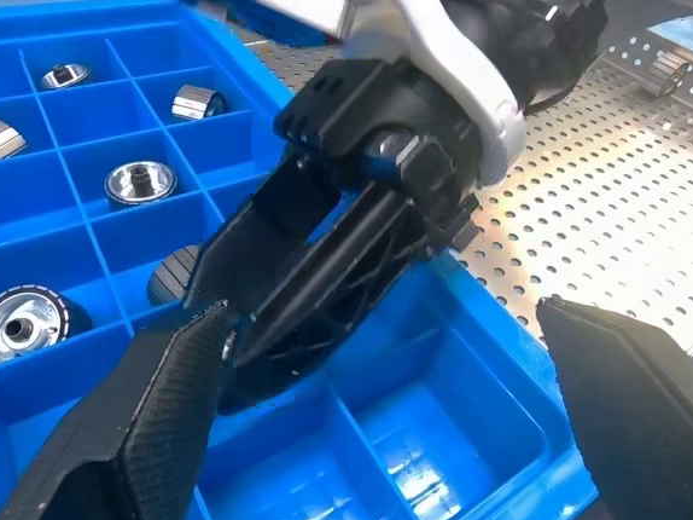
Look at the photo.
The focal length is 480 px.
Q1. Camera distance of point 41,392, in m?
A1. 0.17

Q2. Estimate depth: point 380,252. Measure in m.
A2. 0.12

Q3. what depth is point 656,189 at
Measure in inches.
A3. 14

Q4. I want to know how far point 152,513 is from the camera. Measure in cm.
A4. 6

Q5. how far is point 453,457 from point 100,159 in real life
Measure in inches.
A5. 9

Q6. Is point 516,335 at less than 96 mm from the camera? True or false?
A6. false

